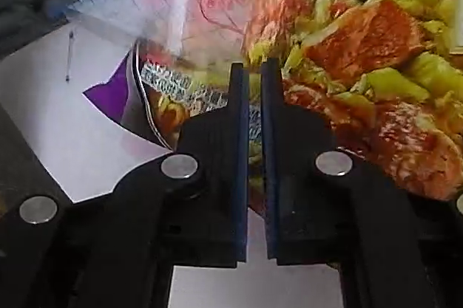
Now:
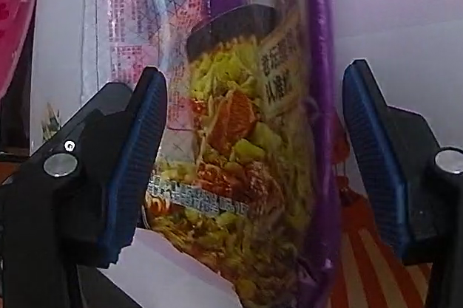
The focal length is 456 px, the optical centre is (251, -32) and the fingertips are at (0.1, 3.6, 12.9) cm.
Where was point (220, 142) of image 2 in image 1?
[339, 61]
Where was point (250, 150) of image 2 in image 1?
[398, 85]
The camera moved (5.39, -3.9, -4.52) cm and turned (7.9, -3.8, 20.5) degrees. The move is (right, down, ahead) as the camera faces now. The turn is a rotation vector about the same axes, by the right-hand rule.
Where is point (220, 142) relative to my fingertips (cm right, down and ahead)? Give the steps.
In image 1: (339, 61)
Lens distortion: noticeable, but triangulation still works here
With the camera's turn undone = (339, 61) rotated by (-7.9, 3.8, -20.5) degrees = (414, 85)
Shift in x = 414 - 220 = 194 px
Pixels from centre = 414 - 251 = 163 px
Depth = (focal length * move right - pixels from centre * move ahead) / shift = (456 * 5.39 - 163 * (-4.52)) / 194 = (2457.84 - (-736.76)) / 194 = 3194.6 / 194 = 16.5 cm
Right of the camera ≈ -1.2 cm
Down from the camera ≈ 6.7 cm
Offset = (right, down, depth) - fingertips = (-1.2, 6.7, 16.5) - (0.1, 3.6, 12.9) = (-1.3, 3.1, 3.6) cm
Between the fingers? no
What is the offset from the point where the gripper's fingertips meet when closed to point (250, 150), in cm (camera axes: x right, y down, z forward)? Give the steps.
In image 1: (398, 85)
Lens distortion: noticeable, but triangulation still works here
With the camera's turn undone = (398, 85) rotated by (-7.9, 3.8, -20.5) degrees = (484, 88)
Shift in x = 484 - 250 = 234 px
Pixels from centre = 484 - 251 = 233 px
Depth = (focal length * move right - pixels from centre * move ahead) / shift = (456 * 5.39 - 233 * (-4.52)) / 234 = (2457.84 - (-1053.16)) / 234 = 3511 / 234 = 15.0 cm
Right of the camera ≈ 0.0 cm
Down from the camera ≈ 6.4 cm
Offset = (right, down, depth) - fingertips = (0.0, 6.4, 15.0) - (0.1, 3.6, 12.9) = (-0.1, 2.8, 2.1) cm
Between the fingers? no
